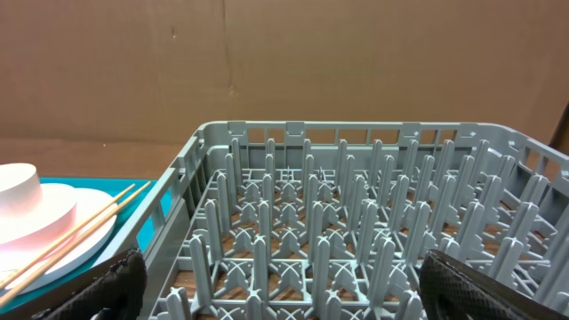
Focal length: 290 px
Could you estimate how far the spot at pixel (115,177) is from the camera? (Unit: centimeters) A rough figure will do. Answer: 51cm
Is the spot at pixel (50,176) or the spot at pixel (381,223) the nearer one? Answer: the spot at pixel (381,223)
the depth at the spot at pixel (213,222)? (Unit: centimeters) A rough figure will do. Answer: 29cm
How far from the camera would you say the spot at pixel (527,39) is? (Unit: centimeters) A rough figure will do. Answer: 52cm
Which one is more in the foreground, the spot at pixel (103,280) or the spot at pixel (245,149)? Answer: the spot at pixel (103,280)
